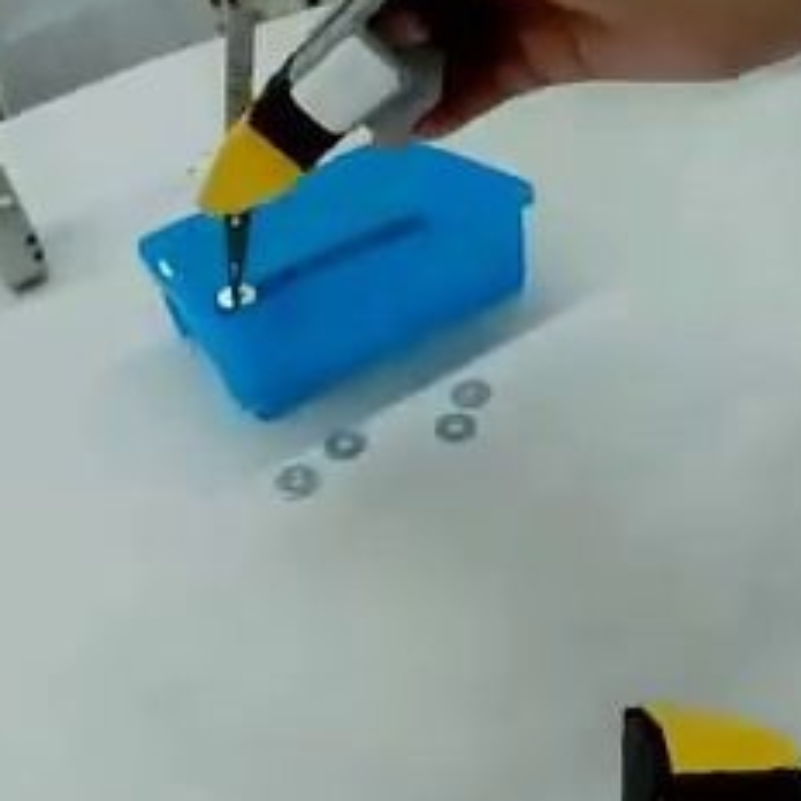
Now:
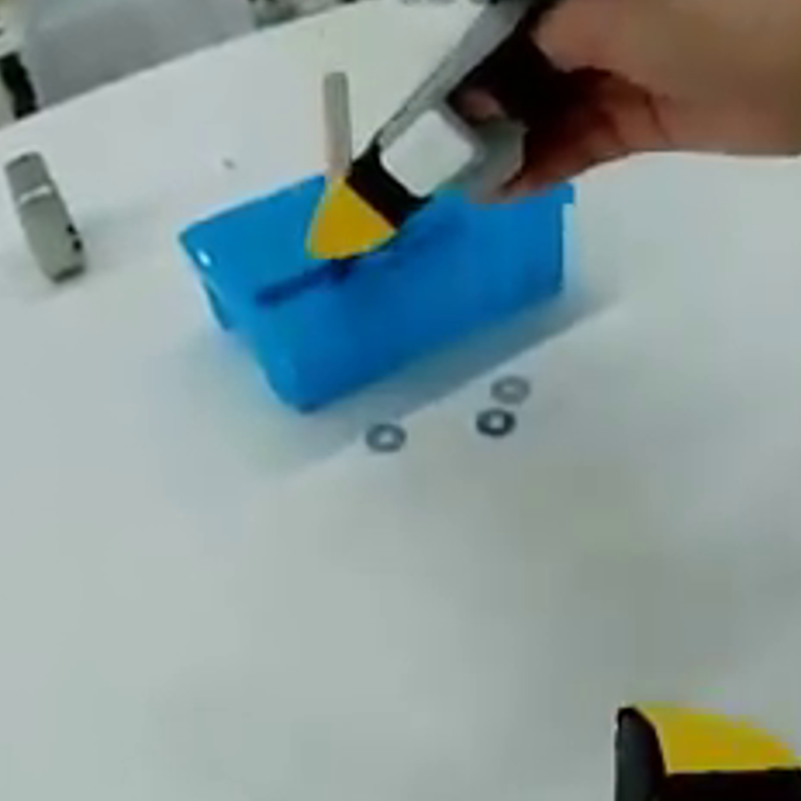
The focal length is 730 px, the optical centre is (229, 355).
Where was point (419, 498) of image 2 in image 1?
[381, 508]
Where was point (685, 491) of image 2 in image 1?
[649, 493]
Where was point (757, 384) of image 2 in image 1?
[722, 384]
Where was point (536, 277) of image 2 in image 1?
[496, 278]
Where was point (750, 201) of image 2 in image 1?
[714, 199]
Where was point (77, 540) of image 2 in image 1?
[40, 553]
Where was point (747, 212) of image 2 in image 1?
[711, 210]
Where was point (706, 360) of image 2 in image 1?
[669, 360]
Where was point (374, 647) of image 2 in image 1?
[337, 656]
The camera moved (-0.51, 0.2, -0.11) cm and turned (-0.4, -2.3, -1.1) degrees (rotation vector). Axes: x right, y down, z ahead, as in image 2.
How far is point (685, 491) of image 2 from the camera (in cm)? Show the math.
In image 1: (649, 493)
Lens distortion: too large to triangulate
Depth by eye ≈ 22.1 cm
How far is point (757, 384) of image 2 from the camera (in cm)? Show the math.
In image 1: (722, 384)
Lens distortion: too large to triangulate
Depth by eye ≈ 24.5 cm
